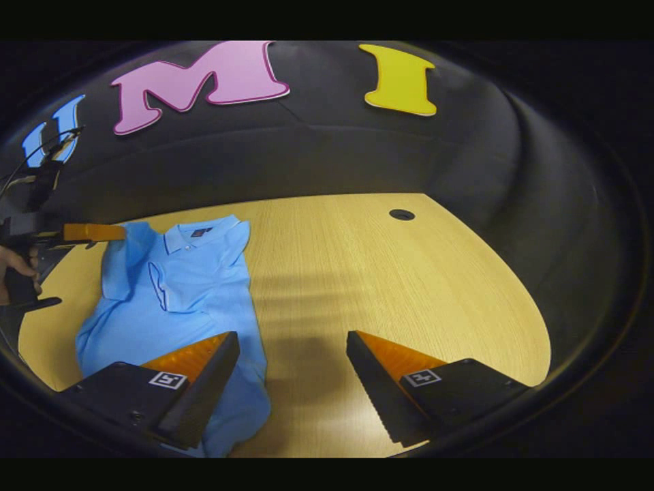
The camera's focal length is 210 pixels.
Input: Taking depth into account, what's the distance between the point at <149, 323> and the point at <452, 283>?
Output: ~47.4 centimeters
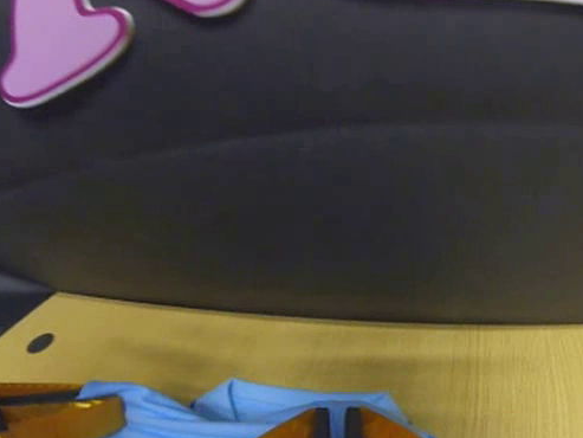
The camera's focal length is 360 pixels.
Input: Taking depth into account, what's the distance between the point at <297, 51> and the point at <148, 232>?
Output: ~23.0 centimeters
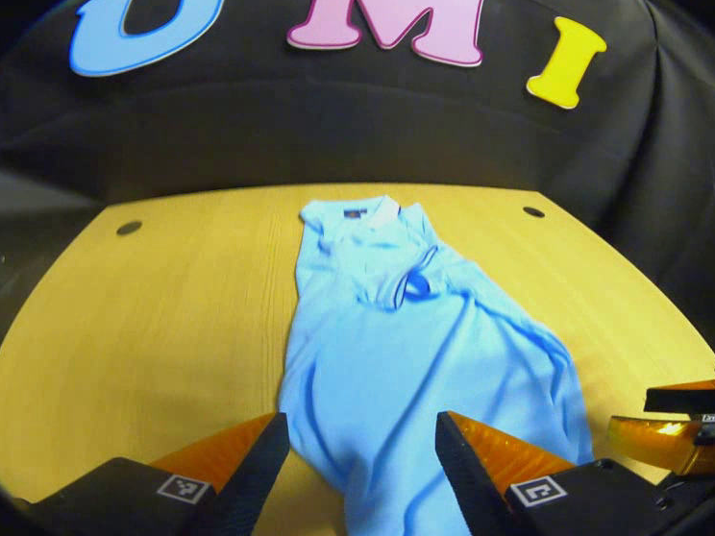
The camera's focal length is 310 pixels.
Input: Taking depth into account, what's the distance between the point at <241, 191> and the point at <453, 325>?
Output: ~49.6 centimeters
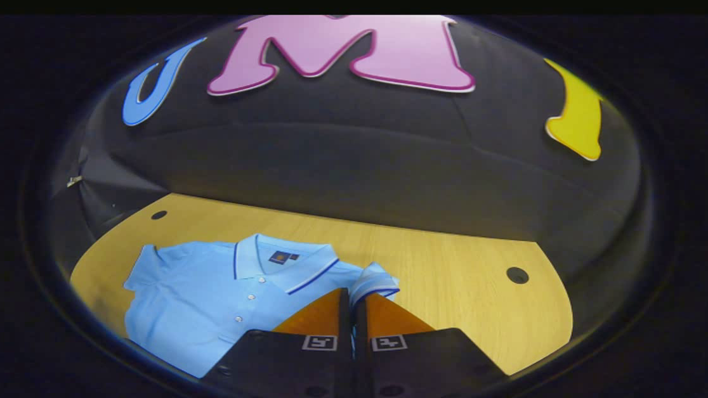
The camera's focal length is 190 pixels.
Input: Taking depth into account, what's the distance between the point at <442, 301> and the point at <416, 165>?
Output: ~24.8 centimeters
